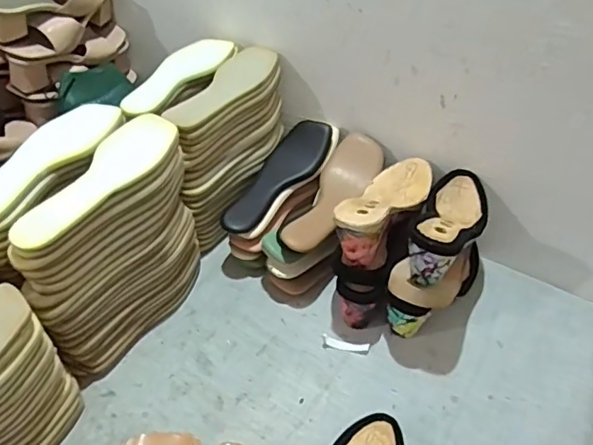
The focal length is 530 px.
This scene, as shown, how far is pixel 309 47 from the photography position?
0.784 meters

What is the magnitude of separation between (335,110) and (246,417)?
0.472 metres

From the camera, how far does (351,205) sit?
654 millimetres

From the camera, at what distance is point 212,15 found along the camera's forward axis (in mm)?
872

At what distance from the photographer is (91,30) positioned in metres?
0.958

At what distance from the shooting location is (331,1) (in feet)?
2.360

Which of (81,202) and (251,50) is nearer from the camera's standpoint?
(81,202)

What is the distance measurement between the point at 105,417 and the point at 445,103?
0.595 metres

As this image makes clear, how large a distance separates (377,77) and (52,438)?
62.1 cm

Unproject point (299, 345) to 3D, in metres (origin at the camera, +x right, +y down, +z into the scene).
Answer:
(0.004, 0.167, 0.724)

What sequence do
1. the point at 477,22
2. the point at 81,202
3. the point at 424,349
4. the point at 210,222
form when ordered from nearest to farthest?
the point at 81,202
the point at 477,22
the point at 424,349
the point at 210,222

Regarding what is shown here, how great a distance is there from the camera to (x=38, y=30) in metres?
0.844

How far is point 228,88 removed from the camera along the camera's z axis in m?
0.767

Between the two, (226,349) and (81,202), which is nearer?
(81,202)

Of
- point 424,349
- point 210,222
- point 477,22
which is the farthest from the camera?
point 210,222

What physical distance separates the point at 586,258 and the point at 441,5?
0.403 m

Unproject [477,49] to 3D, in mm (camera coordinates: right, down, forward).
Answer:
(220, -211, 657)

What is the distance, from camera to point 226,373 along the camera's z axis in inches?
27.34

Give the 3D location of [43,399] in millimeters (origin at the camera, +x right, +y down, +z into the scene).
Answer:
(-276, 193, 571)

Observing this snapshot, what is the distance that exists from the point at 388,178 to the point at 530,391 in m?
0.336

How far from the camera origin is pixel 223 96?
752 millimetres

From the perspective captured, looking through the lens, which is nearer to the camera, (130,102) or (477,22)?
(477,22)

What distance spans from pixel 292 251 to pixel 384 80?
274 millimetres
